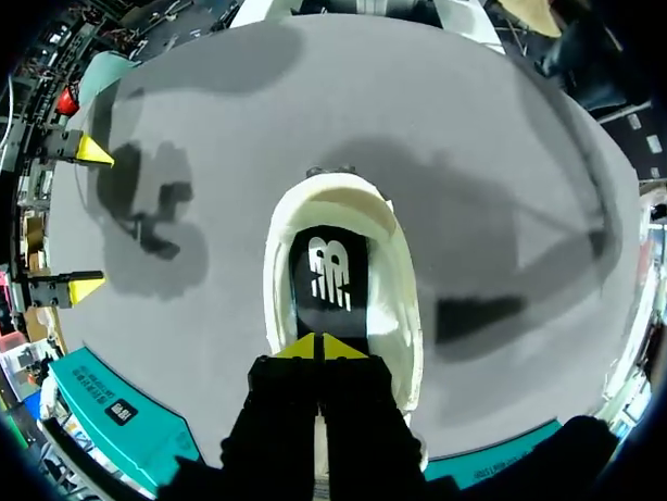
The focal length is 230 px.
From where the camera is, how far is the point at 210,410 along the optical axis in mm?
238

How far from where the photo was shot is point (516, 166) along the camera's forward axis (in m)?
0.181

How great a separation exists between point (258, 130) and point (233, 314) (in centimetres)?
19.0

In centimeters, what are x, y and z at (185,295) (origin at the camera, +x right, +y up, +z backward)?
(-17.0, -5.1, -22.2)

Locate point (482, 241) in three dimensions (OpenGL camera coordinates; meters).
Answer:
(0.148, 0.009, -0.193)

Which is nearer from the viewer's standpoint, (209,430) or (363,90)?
(363,90)

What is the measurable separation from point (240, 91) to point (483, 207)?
28.5 centimetres

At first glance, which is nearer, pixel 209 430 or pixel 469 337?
pixel 469 337

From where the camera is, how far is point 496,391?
20.6 cm

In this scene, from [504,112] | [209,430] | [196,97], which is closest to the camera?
[504,112]

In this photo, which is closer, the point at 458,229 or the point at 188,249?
the point at 458,229

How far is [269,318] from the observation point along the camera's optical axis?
0.430ft

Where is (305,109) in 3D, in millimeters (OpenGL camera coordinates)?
(-27, 139, -194)

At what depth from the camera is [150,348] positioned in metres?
0.236

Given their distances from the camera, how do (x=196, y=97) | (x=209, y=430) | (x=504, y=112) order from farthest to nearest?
(x=209, y=430)
(x=196, y=97)
(x=504, y=112)

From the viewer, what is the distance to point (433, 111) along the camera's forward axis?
185 millimetres

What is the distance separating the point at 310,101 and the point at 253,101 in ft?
0.205

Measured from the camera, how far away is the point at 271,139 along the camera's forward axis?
7.86 inches

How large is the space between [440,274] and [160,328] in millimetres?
344

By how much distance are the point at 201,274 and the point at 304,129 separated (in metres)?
0.182

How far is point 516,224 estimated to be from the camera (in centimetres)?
18.8

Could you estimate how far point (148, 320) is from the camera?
0.231 m

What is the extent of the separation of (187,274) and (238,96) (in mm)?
208
